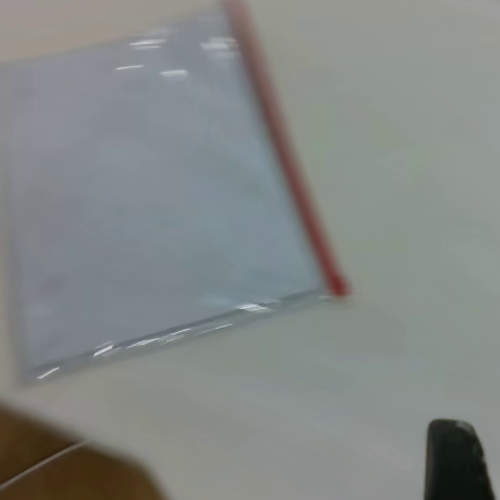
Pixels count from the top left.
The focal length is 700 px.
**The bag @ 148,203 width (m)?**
Roughly 0.241 metres

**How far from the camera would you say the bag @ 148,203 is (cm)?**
Roughly 57.3 centimetres

